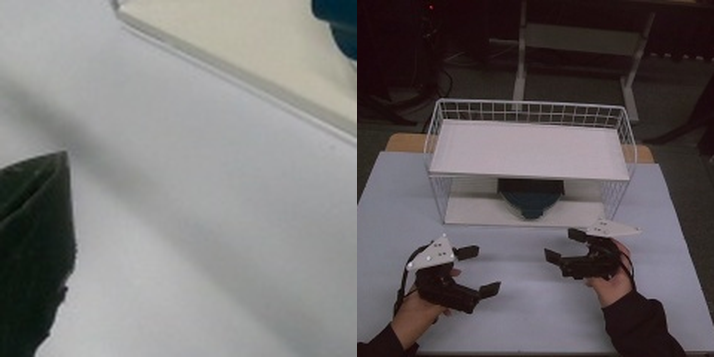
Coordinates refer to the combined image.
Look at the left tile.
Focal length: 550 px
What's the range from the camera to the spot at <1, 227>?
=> around 0.072 meters
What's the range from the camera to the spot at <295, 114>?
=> around 0.254 meters
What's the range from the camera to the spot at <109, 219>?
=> around 0.247 meters
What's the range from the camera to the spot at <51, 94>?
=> around 0.328 meters
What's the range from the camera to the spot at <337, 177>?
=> around 0.224 meters
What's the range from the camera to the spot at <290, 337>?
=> around 0.185 meters
